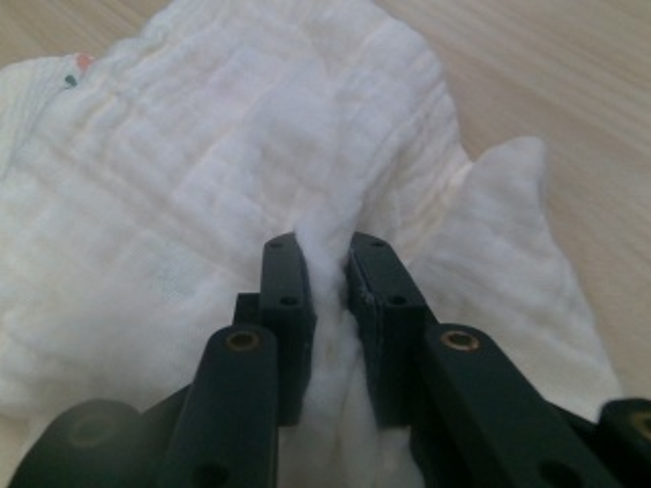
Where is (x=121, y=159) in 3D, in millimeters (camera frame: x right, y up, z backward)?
(-57, 23, -118)

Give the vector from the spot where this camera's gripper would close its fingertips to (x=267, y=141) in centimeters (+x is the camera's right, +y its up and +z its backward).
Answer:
(-1.4, 3.4, -0.4)

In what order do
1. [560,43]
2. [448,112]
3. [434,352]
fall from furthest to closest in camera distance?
1. [560,43]
2. [448,112]
3. [434,352]

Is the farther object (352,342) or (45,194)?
(45,194)

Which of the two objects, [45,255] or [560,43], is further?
[560,43]

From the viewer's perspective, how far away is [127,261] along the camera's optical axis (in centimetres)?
10.0

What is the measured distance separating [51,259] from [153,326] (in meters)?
0.033

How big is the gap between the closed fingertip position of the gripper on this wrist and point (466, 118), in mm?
64

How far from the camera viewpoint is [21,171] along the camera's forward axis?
0.116 metres

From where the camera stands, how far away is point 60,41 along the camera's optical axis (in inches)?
6.46

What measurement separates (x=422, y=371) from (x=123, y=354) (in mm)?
59

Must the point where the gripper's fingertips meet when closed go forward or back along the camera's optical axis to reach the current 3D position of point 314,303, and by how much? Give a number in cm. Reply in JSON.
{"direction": "back", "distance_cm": 2.4}

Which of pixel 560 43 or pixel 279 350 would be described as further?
pixel 560 43

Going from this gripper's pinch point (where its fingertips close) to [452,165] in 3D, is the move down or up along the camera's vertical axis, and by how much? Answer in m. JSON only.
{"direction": "up", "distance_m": 0.026}

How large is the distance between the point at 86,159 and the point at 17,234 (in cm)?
2.8

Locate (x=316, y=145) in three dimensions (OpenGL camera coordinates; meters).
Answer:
(-0.003, 0.025, -0.112)

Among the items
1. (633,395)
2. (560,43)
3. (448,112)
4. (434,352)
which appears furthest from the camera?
(560,43)

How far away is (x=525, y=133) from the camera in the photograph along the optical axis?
0.452 feet

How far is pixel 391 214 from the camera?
0.108 m

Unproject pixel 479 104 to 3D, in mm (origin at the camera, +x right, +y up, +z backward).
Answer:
(48, 44, -143)

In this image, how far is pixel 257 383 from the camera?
0.197 feet

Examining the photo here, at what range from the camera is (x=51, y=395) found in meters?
0.085

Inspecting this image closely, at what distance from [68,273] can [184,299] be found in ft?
0.097

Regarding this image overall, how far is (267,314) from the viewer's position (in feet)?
0.246

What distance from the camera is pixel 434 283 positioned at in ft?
0.315

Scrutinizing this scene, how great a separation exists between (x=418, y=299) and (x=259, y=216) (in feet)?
0.150

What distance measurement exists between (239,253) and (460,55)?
10.7cm
